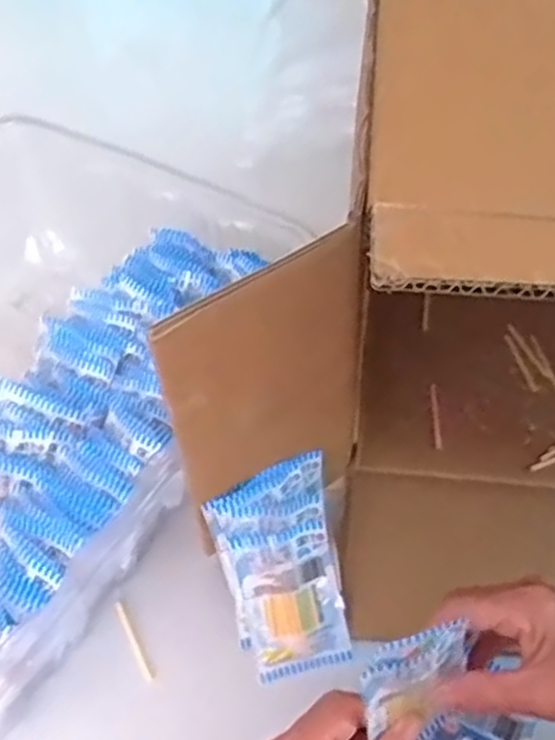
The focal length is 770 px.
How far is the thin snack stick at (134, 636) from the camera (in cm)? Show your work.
Endpoints: (117, 600), (151, 682)
Real size: about 6.1 cm
Apparent size = sqrt((151 - 117)^2 + (682 - 600)^2) = 89 px
Distance = focal length * real size / apparent size = 770 * 6.1 / 89 = 52.8 cm
